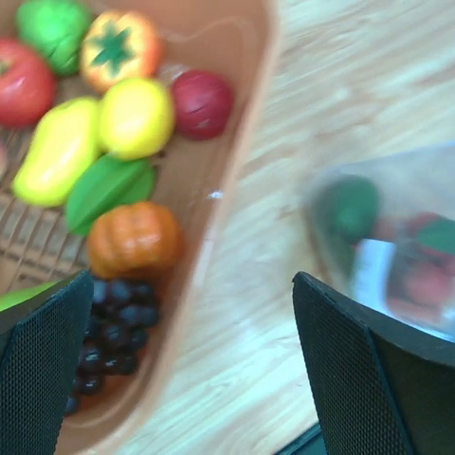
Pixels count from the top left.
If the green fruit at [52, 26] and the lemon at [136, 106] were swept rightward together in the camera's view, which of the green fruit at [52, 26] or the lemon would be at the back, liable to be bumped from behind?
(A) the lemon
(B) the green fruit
B
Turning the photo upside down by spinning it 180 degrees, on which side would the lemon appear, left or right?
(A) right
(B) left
A
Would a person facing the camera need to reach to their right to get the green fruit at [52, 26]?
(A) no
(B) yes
B
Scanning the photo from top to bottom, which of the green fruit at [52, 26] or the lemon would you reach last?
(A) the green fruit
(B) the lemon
B
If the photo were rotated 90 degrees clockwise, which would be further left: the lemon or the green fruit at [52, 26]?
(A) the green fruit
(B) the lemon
B
